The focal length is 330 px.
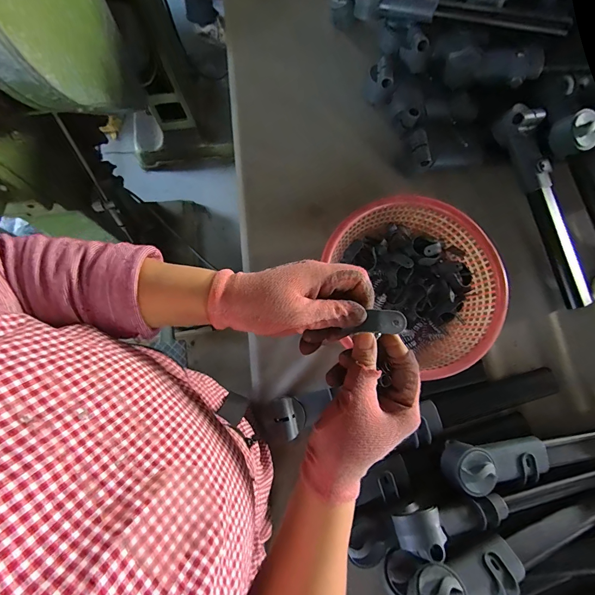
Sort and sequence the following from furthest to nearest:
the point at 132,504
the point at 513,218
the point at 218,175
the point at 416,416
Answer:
1. the point at 218,175
2. the point at 513,218
3. the point at 416,416
4. the point at 132,504

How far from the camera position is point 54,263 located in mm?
268

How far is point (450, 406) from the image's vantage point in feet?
1.81

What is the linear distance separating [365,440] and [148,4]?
1.32 metres

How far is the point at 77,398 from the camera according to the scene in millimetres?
197

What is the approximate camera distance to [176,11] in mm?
1723

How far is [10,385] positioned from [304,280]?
7.63 inches

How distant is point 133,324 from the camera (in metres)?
0.28

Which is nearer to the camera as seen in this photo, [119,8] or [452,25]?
[452,25]

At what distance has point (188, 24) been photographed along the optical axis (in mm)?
1599

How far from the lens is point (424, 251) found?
586 mm

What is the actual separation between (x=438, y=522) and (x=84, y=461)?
0.47 m

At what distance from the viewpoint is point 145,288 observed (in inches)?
10.74

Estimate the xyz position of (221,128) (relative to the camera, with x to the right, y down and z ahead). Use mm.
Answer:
(-316, -705, 1396)

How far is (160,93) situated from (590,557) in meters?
1.66

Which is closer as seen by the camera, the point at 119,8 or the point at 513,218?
the point at 513,218

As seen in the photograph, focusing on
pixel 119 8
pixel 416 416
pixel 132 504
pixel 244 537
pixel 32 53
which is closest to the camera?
pixel 132 504

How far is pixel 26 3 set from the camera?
1.618 ft

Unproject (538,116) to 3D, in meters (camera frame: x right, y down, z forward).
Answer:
(0.444, -0.333, 0.611)

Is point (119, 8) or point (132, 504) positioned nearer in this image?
point (132, 504)

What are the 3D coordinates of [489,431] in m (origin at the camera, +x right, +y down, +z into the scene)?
(0.331, 0.233, 0.559)

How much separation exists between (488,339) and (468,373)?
0.294 ft

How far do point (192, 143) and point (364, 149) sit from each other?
984mm
